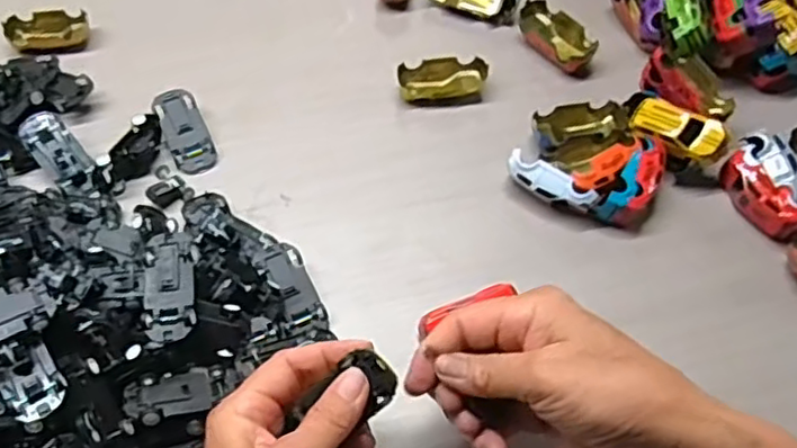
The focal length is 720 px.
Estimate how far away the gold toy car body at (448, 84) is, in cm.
52.7
